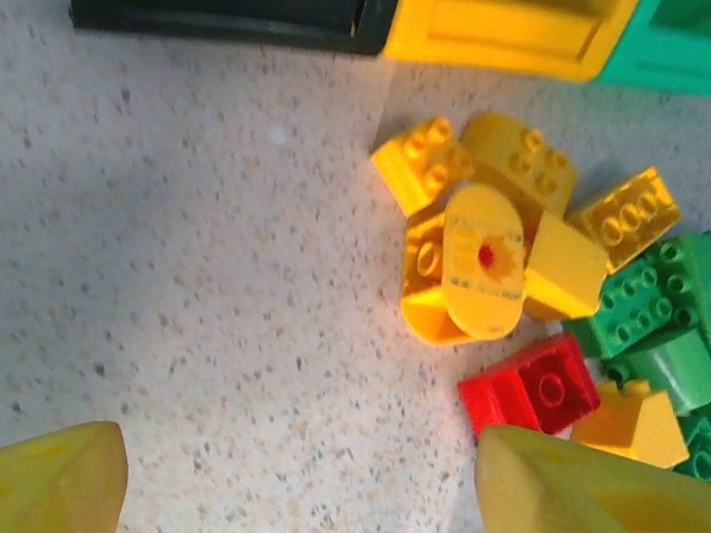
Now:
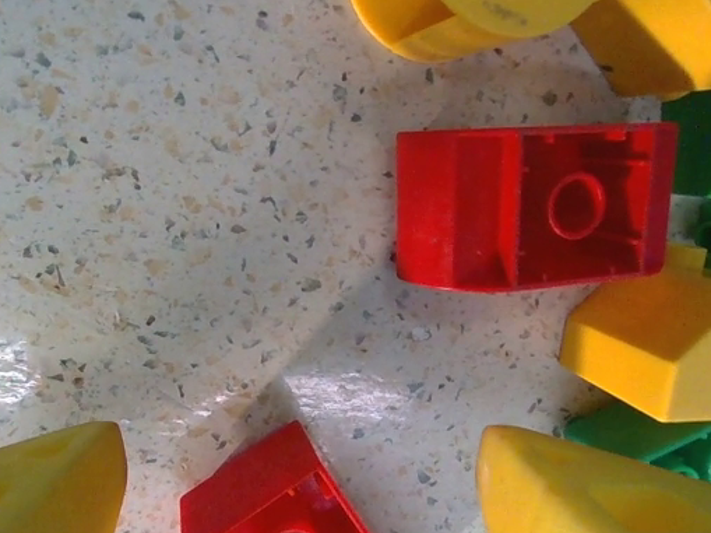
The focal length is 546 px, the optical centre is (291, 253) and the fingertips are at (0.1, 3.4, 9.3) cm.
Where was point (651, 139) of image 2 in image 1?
[567, 346]
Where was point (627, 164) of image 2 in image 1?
[563, 361]
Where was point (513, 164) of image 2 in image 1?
[518, 382]
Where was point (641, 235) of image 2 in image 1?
[585, 391]
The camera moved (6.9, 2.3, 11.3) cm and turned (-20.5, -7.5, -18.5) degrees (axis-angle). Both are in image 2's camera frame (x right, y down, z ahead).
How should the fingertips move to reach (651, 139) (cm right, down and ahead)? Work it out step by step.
In image 1: (567, 346)
Lens distortion: small
Corrected for the turn = (567, 346) rotated by (20.5, 7.5, 18.5) degrees = (639, 251)
Disparity in y = 251 − 139 = 112 px
Pixels from centre = 251 − 253 = -2 px
Depth = (focal length × move down − pixels from centre × move ahead) / disparity = (546 × 2.3 − (-2) × 11.3) / 112 = (1255.8 − (-22.6)) / 112 = 1278.4 / 112 = 11.4 cm
Right of the camera = (x − centre x) × depth / focal length = (651 − 291) × 11.4 / 546 = 7.5 cm
Down from the camera = (y − centre y) × depth / focal length = (139 − 253) × 11.4 / 546 = -2.4 cm
Offset = (right, down, depth) − fingertips = (7.5, -2.4, 11.4) − (0.1, 3.4, 9.3) = (7.4, -5.8, 2.1) cm
If I closed now, would that point be between the fingertips? no
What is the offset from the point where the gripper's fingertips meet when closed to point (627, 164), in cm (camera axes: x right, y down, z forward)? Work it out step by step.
In image 1: (563, 361)
Lens distortion: small
Corrected for the turn = (563, 361) rotated by (20.5, 7.5, 18.5) degrees = (627, 263)
Disparity in y = 263 − 164 = 99 px
Pixels from centre = 263 − 253 = 10 px
Depth = (focal length × move down − pixels from centre × move ahead) / disparity = (546 × 2.3 − 10 × 11.3) / 99 = (1255.8 − 113) / 99 = 1142.8 / 99 = 11.5 cm
Right of the camera = (x − centre x) × depth / focal length = (627 − 291) × 11.5 / 546 = 7.1 cm
Down from the camera = (y − centre y) × depth / focal length = (164 − 253) × 11.5 / 546 = -1.9 cm
Offset = (right, down, depth) − fingertips = (7.1, -1.9, 11.5) − (0.1, 3.4, 9.3) = (7.0, -5.3, 2.2) cm
If I closed now, would that point be between the fingertips? no
